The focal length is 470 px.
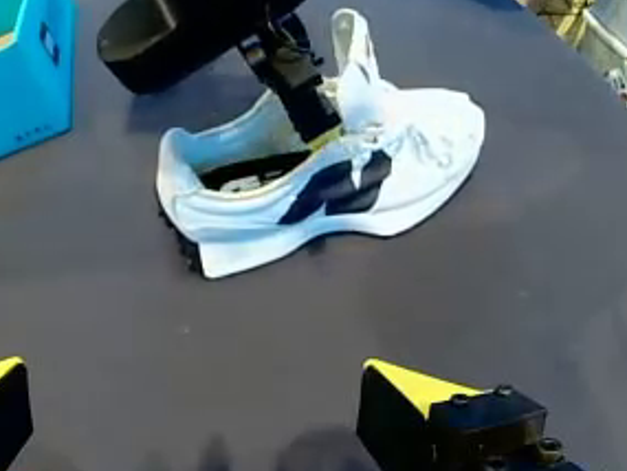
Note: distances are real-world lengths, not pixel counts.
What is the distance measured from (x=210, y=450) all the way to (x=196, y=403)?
0.124ft

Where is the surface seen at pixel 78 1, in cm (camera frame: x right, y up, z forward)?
(-41.3, 43.0, 69.1)

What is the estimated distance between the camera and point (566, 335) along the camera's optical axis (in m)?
0.333

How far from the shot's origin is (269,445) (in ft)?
1.009

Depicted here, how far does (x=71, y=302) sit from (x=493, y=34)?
57.8 centimetres

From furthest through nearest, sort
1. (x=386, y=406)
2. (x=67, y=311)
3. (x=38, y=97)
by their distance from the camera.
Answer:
(x=38, y=97) → (x=67, y=311) → (x=386, y=406)

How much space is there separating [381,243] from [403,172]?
6.3 cm

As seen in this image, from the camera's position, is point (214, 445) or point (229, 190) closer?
point (214, 445)

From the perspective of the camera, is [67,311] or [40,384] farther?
[67,311]

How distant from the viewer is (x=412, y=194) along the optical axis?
0.373m

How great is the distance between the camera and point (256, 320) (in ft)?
1.183

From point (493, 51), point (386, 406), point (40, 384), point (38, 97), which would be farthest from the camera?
point (493, 51)

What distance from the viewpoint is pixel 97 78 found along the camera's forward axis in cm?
54.7

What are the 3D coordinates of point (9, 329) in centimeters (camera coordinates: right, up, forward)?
(-27.3, -9.4, 35.8)

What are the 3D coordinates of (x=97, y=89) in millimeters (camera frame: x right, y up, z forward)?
(-274, 190, 534)

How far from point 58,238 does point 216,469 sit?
10.78 inches

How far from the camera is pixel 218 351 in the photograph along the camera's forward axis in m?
0.348

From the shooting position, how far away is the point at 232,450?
30.6 cm

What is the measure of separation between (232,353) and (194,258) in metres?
0.093

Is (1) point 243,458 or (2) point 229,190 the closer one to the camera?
(1) point 243,458

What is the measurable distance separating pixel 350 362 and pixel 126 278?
205mm

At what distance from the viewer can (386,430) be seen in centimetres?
10.8

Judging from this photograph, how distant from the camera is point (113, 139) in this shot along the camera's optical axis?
0.479 m
